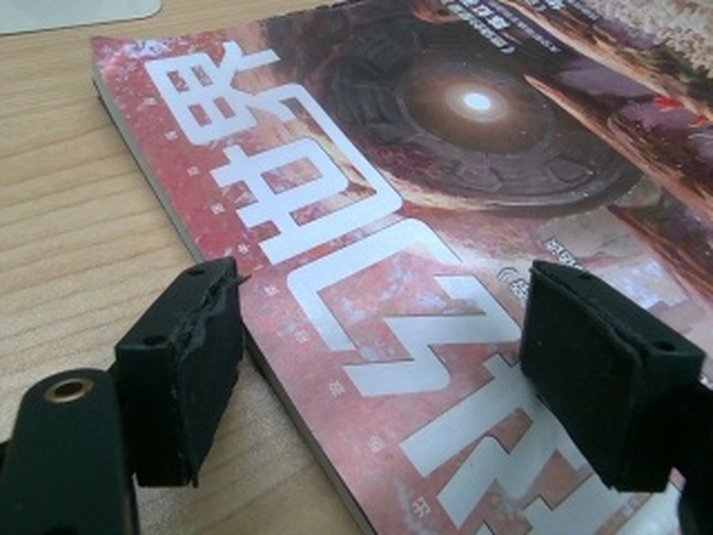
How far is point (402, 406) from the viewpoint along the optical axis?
97mm

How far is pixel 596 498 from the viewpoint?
0.268ft

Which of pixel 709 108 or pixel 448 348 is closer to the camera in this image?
pixel 448 348

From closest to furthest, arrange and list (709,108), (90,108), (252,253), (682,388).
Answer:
1. (682,388)
2. (252,253)
3. (90,108)
4. (709,108)

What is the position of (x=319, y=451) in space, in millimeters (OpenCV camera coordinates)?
(-7, 35, 91)

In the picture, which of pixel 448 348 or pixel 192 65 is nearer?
pixel 448 348

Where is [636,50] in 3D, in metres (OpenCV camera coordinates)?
(0.112, -0.087, 0.197)

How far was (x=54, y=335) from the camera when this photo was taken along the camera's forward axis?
0.10 m

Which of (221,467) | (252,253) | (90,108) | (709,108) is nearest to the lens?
(221,467)

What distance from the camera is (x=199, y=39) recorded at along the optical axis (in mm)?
156

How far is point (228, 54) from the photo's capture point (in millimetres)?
154

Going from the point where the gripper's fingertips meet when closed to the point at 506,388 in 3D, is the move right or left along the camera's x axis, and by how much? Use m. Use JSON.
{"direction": "right", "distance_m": 0.022}

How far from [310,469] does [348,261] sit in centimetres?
4.7

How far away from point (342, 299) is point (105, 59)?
0.11 m

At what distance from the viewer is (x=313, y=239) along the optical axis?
0.390 ft

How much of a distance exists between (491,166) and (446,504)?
0.312 ft

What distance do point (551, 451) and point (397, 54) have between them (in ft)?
0.45

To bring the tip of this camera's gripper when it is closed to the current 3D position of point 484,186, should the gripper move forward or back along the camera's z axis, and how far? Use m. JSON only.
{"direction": "forward", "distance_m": 0.026}

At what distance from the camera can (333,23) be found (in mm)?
175

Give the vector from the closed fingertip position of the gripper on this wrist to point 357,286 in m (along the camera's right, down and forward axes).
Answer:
(-0.005, -0.002, 0.000)

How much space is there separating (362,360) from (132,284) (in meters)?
0.06

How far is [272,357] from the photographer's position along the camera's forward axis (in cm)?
9.7

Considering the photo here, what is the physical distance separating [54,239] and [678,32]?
9.88 inches

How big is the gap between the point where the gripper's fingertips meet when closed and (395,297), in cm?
0.3

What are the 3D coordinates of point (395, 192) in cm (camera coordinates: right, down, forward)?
(1.0, -2.0, 13.2)

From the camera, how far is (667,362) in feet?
0.21

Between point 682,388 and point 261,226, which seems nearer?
point 682,388
